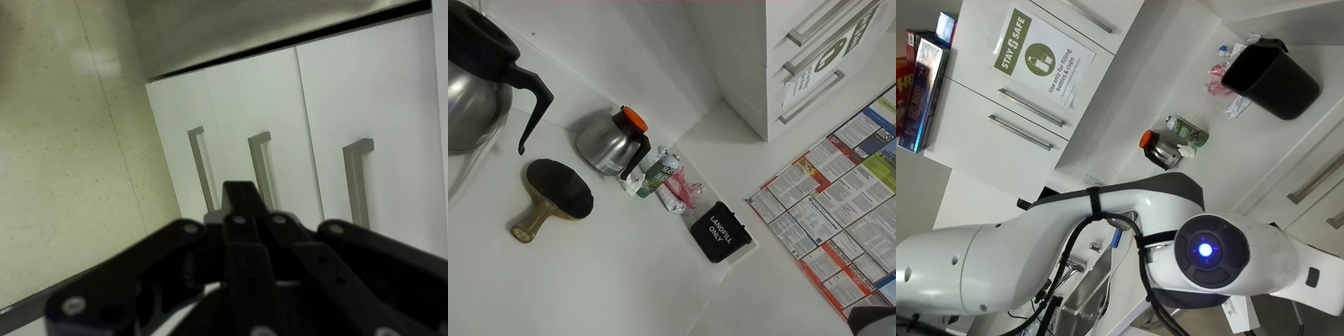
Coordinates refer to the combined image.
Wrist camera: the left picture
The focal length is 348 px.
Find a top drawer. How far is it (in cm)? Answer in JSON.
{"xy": [392, 113], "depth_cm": 34.1}
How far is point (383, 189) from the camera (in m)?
0.378
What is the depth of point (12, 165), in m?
0.899
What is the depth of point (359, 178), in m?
0.380
